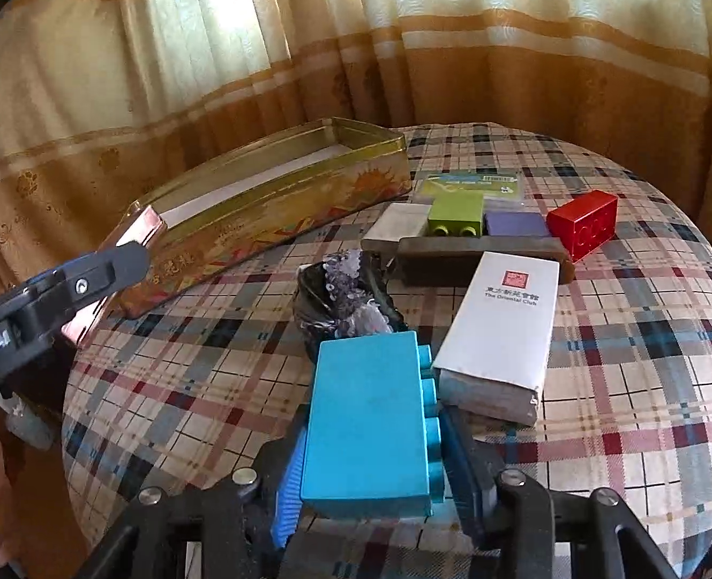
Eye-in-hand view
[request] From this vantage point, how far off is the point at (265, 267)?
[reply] ~245 mm
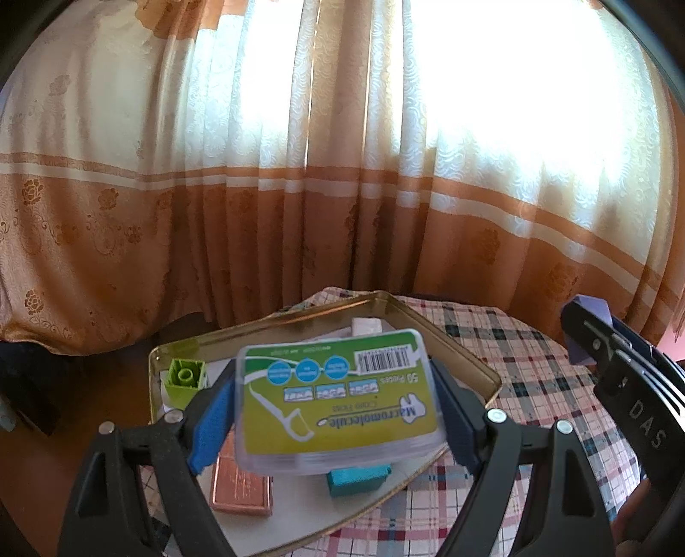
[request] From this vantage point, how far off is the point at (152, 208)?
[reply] ~828 mm
